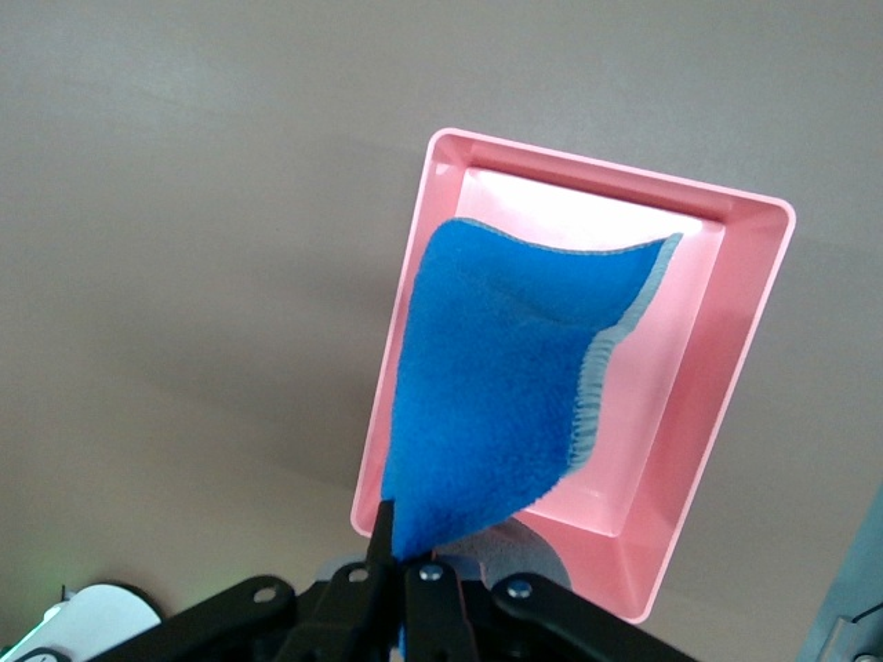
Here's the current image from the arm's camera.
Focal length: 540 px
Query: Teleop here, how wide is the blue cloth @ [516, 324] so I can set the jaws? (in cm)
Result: 6 cm wide.
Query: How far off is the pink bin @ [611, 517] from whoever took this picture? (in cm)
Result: Depth: 50 cm.
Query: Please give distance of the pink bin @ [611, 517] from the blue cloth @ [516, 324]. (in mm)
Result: Close to 416 mm.
